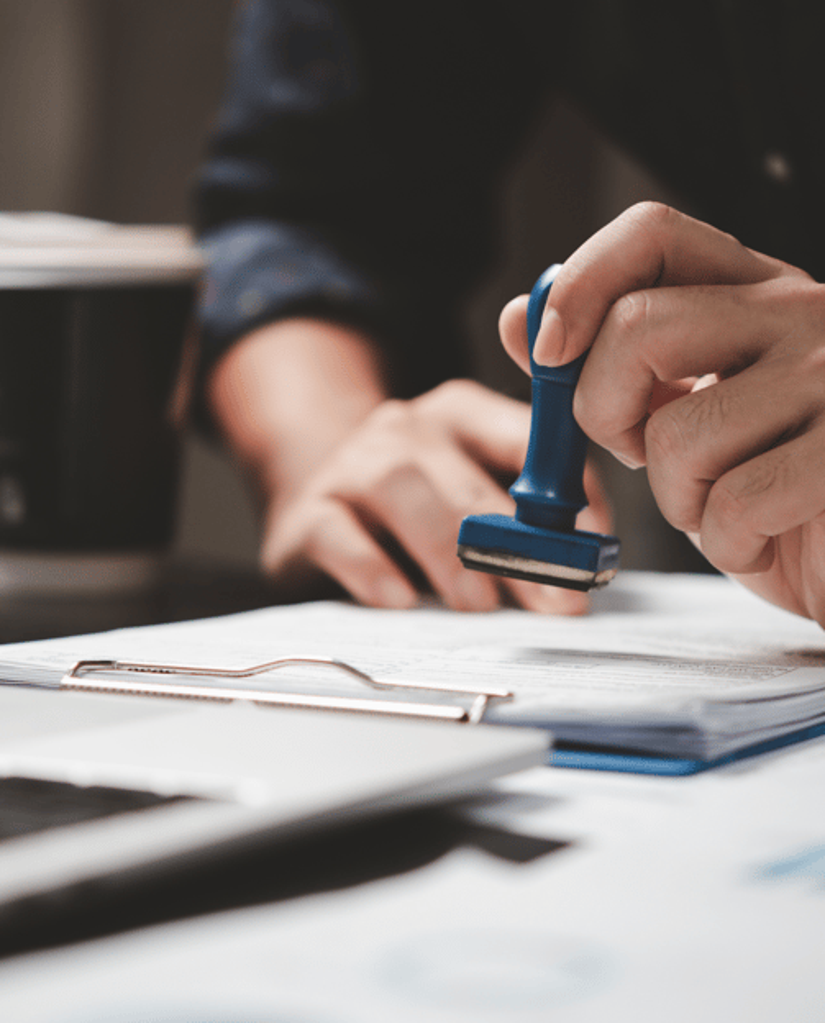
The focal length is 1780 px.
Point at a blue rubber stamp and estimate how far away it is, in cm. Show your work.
Pixel: (543, 489)
Opposite edges: (540, 581), (553, 266)
Size in pixels = sqrt((553 - 540)^2 + (581 - 266)^2) = 315 px
True size ≈ 8.3 cm
Depth = focal length * true size / size in pixels = 1780 * 8.3 / 315 = 46.9 cm
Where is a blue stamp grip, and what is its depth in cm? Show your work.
Pixel: (550, 435)
Opposite edges: (546, 271), (553, 527)
Size in pixels = sqrt((553 - 546)^2 + (527 - 271)^2) = 256 px
True size ≈ 6.8 cm
Depth = focal length * true size / size in pixels = 1780 * 6.8 / 256 = 47.3 cm
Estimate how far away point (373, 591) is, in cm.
57.9
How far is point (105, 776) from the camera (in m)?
0.320
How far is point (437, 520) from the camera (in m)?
0.594
